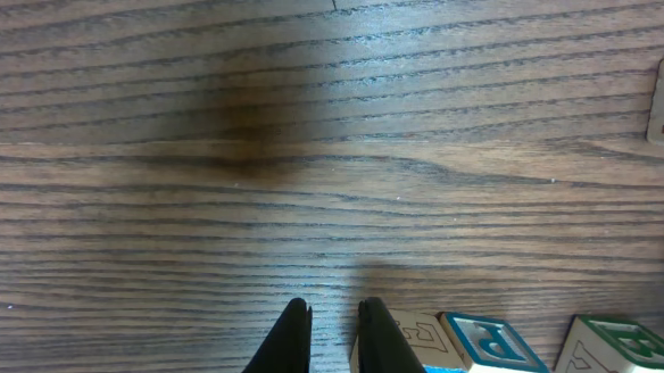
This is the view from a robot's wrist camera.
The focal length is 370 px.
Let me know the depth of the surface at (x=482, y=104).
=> 12.5 cm
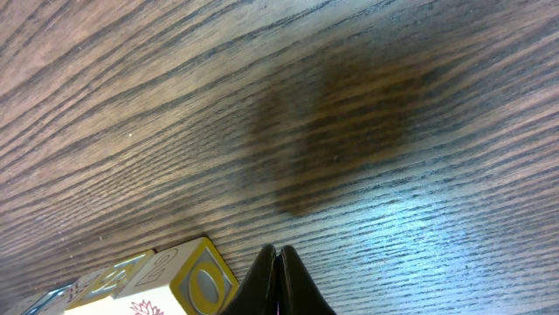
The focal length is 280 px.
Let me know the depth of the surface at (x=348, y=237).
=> 10.8 cm
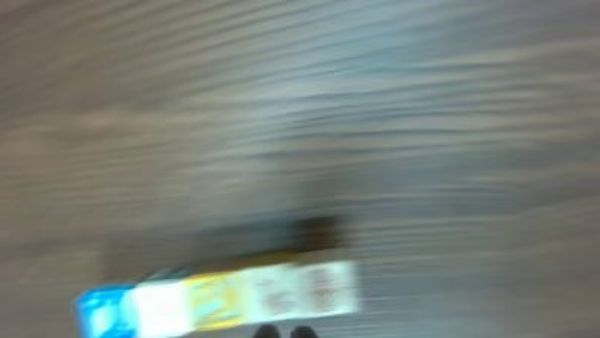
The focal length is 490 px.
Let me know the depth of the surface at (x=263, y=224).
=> 28.7 cm
